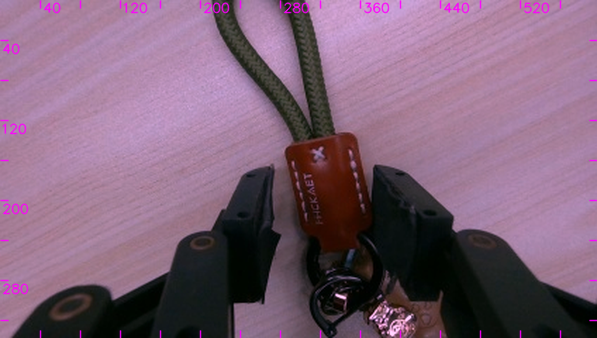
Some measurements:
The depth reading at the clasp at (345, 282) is 4 inches.
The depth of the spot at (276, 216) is 4 inches.
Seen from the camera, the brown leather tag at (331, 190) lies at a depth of 4 inches.
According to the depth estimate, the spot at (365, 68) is 4 inches from the camera.
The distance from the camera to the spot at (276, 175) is 4 inches.
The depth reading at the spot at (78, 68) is 4 inches.
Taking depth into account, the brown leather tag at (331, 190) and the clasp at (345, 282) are 1 inch apart.
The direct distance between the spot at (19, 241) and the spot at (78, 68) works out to 3 inches.
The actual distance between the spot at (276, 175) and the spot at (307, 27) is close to 2 inches.
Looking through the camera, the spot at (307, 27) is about 4 inches away.
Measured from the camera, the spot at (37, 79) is 4 inches away.
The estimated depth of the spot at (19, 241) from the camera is 4 inches.
